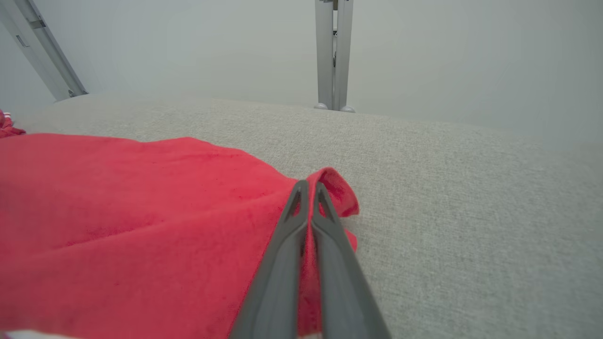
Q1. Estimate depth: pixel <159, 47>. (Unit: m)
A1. about 0.67 m

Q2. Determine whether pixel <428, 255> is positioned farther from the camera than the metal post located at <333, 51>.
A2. no

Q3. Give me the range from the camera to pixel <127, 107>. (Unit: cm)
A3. about 36 cm

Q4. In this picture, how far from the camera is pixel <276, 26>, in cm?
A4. about 53 cm

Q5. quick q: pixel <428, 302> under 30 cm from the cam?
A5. yes

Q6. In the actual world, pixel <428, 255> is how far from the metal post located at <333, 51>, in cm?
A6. about 50 cm

